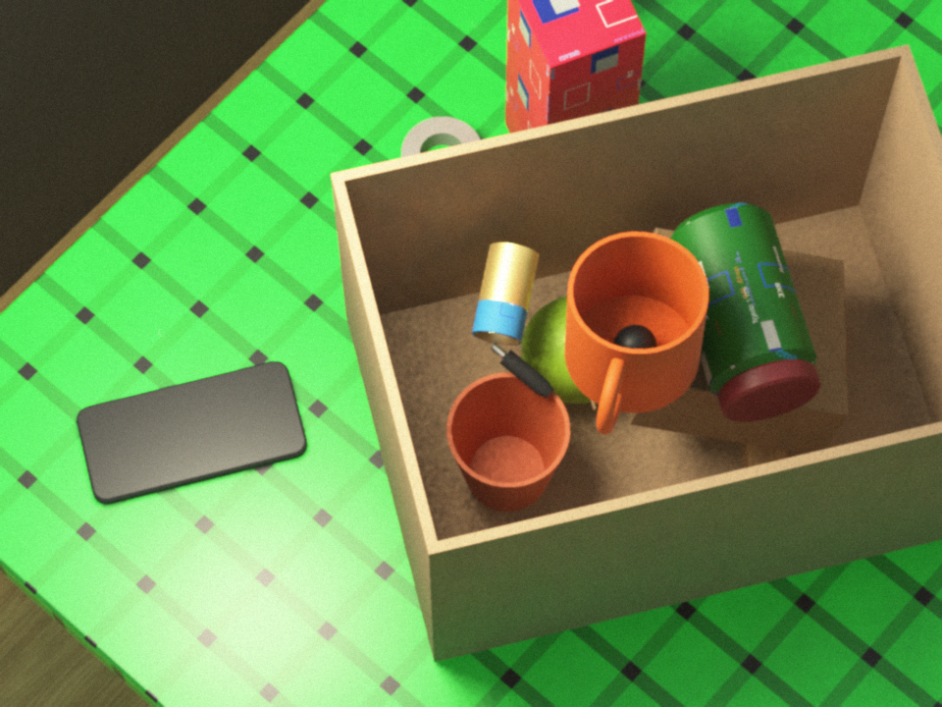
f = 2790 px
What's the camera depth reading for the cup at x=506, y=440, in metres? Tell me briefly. Roughly 1.91 m.
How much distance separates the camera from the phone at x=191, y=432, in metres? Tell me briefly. Looks like 1.91 m.
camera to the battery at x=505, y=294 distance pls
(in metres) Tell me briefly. About 1.82 m.
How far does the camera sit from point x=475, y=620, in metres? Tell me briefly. 1.79 m or so.
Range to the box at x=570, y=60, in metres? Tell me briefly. 1.80 m from the camera.
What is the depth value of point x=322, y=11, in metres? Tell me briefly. I'd estimate 2.05 m.
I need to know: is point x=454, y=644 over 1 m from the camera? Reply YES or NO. YES.
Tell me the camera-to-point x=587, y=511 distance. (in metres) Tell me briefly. Roughly 1.67 m from the viewpoint.
